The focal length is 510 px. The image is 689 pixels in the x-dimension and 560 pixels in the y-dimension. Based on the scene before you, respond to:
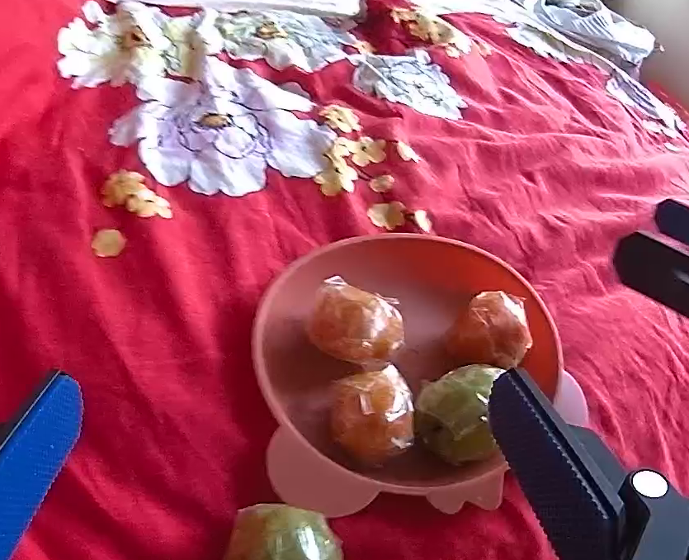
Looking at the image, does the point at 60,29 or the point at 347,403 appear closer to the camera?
the point at 347,403

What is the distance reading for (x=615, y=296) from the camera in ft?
0.99

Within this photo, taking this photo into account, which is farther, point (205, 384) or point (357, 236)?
point (357, 236)

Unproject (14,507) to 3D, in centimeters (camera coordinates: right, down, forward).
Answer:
(-5.9, 4.4, 7.2)

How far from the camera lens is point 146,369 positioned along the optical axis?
0.20m

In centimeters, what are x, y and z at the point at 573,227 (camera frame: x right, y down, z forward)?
(15.9, -3.3, 32.4)

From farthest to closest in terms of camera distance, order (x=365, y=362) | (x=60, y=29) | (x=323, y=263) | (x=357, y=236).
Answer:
(x=60, y=29) → (x=357, y=236) → (x=323, y=263) → (x=365, y=362)

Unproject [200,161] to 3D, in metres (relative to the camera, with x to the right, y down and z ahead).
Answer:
(-0.087, -0.072, 0.295)

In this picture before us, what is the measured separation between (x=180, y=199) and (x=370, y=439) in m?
0.17

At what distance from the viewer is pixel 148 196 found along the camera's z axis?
25.9cm

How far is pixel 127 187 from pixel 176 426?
0.462 feet

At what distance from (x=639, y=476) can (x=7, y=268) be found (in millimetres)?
263

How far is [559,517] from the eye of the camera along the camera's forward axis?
0.265 feet

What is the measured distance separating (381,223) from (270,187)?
0.227ft

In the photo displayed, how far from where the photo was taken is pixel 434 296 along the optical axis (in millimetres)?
268

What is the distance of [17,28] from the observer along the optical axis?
0.27 metres

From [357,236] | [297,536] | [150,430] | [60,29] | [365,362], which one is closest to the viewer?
[297,536]

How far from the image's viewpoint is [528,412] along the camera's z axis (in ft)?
0.33

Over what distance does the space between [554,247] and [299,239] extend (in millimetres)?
166

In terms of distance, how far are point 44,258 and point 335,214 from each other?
16.2cm

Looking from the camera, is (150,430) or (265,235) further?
(265,235)

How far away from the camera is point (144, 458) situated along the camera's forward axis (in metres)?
0.18

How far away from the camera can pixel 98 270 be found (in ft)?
0.74
